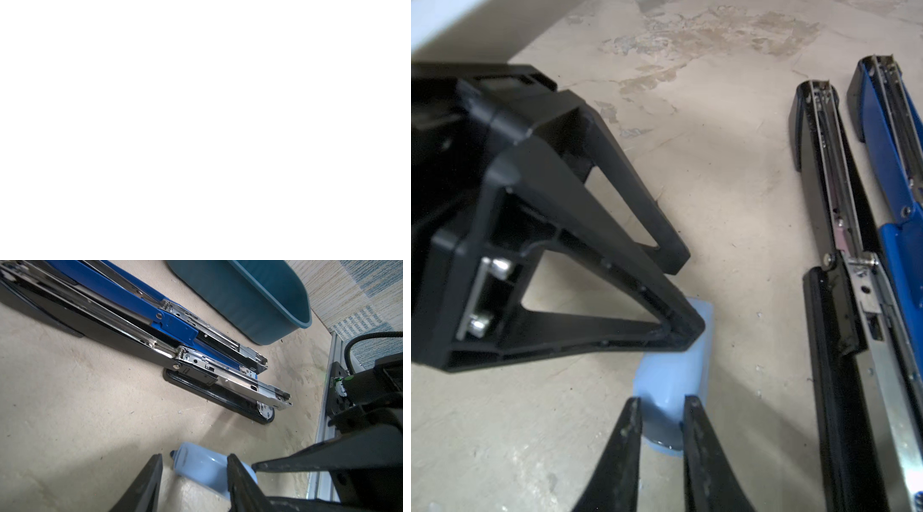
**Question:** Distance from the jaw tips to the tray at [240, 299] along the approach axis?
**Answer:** 15.1 centimeters.

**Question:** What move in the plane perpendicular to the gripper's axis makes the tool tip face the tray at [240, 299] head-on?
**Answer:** 6.5 centimeters to the right, then 9.4 centimeters up.

